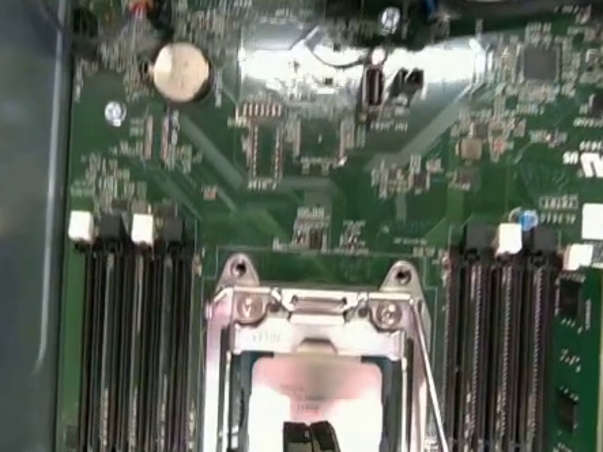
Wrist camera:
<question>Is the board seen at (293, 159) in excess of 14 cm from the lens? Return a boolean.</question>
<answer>true</answer>
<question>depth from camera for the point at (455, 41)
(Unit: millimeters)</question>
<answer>186 mm</answer>
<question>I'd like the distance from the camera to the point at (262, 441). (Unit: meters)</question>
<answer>0.176 m</answer>
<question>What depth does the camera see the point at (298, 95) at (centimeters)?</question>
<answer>18.6 cm</answer>
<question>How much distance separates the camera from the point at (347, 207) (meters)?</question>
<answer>0.186 m</answer>
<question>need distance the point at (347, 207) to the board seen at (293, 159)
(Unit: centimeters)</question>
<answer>2.5 cm</answer>
